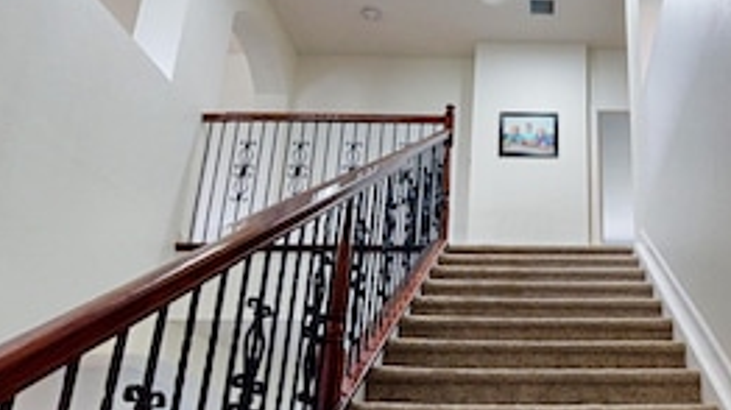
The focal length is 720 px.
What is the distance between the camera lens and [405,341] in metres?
2.79

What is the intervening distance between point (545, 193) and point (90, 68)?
12.0 ft

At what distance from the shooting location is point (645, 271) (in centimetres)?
362

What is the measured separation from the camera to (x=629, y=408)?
209cm

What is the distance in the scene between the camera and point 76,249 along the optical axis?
3.70 meters

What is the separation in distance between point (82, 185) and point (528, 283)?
2.11 m

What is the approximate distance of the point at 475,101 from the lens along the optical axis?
659 centimetres

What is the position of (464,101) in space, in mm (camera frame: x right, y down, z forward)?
(983, -963, 6910)

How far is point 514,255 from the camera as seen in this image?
164 inches

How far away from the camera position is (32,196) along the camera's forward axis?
342cm

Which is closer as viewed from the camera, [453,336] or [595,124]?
[453,336]

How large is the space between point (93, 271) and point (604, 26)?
4533 mm

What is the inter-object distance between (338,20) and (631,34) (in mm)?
2820

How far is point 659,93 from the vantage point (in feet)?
11.6

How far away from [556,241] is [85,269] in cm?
367

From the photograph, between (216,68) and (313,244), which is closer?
(313,244)

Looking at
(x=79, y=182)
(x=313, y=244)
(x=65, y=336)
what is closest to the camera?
(x=65, y=336)

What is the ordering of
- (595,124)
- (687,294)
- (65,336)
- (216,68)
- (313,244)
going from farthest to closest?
(595,124)
(216,68)
(687,294)
(313,244)
(65,336)

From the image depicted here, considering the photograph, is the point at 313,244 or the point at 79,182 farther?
the point at 79,182

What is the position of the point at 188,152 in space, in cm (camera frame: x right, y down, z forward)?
(-100, -29, 493)

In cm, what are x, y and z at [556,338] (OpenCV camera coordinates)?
(79, 55, 286)

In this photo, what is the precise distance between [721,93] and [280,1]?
4.85 metres

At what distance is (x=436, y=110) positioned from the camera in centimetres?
693
